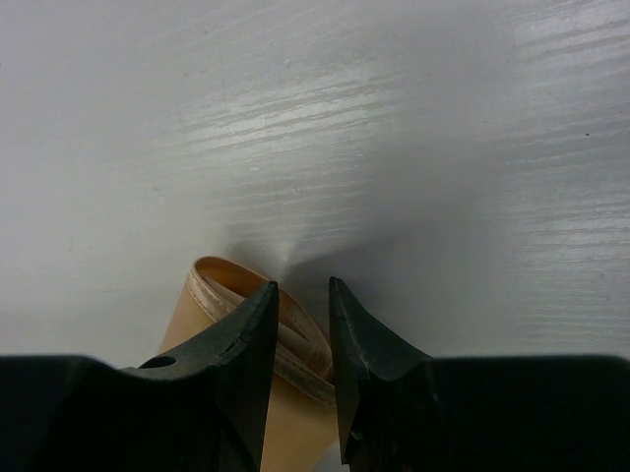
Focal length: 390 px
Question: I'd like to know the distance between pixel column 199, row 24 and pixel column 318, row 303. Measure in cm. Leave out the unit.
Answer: 10.9

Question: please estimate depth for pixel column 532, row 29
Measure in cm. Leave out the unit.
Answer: 10.3

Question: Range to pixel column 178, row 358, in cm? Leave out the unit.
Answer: 7.6

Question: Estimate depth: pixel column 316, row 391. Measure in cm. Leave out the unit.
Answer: 14.3

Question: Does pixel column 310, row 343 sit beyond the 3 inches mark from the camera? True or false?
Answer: True.

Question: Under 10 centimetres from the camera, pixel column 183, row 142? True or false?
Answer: False.

